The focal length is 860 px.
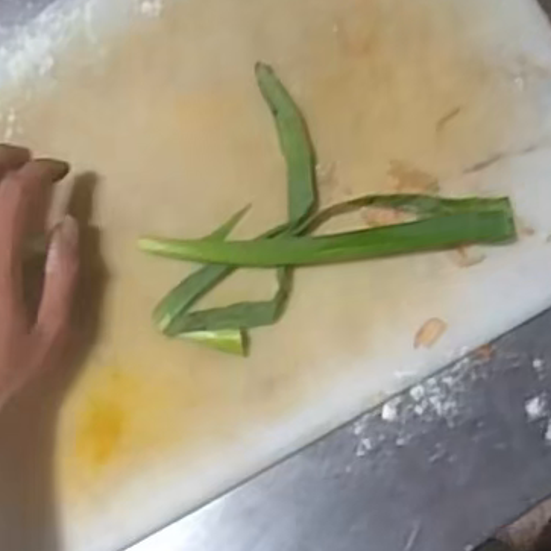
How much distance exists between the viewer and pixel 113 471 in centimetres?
48.4

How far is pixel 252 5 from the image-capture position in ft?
1.676

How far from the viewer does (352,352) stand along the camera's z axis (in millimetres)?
500

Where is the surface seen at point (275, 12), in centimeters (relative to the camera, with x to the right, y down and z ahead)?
(-0.2, -14.9, 51.0)

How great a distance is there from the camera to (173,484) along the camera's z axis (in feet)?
1.605

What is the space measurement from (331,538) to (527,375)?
14.6 centimetres

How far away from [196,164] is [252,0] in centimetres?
10.0

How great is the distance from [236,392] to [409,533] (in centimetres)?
13.1

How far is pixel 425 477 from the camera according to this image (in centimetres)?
51.0

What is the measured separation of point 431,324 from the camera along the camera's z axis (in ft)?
1.654

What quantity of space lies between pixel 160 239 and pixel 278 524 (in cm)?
18.4

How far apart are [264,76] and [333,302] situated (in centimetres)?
13.5

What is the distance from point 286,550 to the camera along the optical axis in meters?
0.506

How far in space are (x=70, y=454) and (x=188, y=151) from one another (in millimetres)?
189

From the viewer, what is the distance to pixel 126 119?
19.63 inches

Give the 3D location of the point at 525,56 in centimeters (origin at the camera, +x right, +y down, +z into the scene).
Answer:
(13.6, -12.0, 51.6)

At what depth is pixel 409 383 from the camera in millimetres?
502

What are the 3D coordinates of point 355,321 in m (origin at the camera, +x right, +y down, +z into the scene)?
(0.044, 0.027, 0.501)
